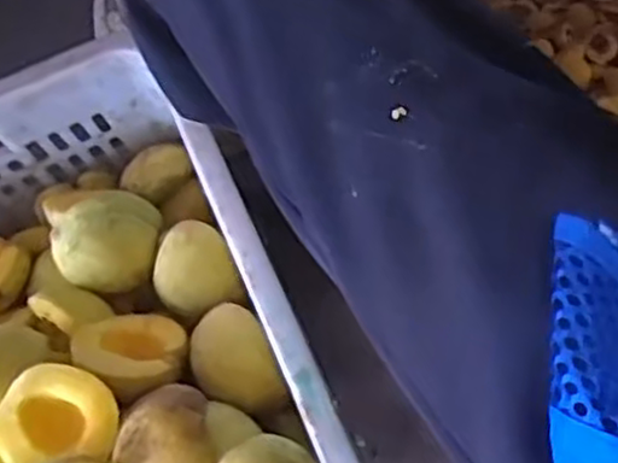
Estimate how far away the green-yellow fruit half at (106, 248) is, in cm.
54.5
